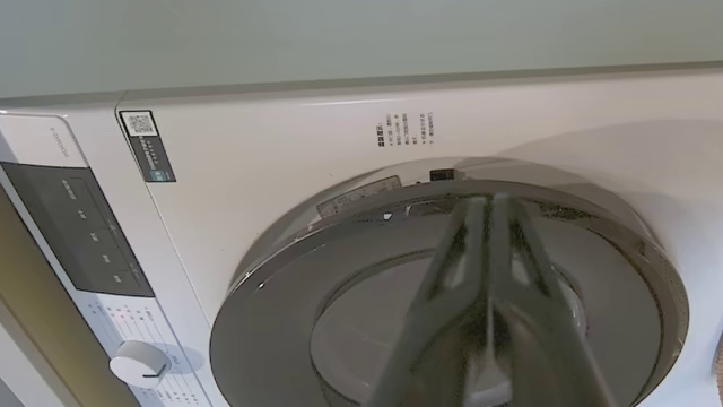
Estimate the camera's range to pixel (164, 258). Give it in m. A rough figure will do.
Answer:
About 0.54 metres.
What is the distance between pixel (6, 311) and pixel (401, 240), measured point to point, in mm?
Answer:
They're about 363 millimetres apart.
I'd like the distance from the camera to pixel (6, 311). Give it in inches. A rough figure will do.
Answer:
It's about 23 inches away.
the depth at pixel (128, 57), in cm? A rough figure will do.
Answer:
About 41 centimetres.
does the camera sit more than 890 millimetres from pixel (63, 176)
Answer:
No.
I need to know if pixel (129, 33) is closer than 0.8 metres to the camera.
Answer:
Yes.
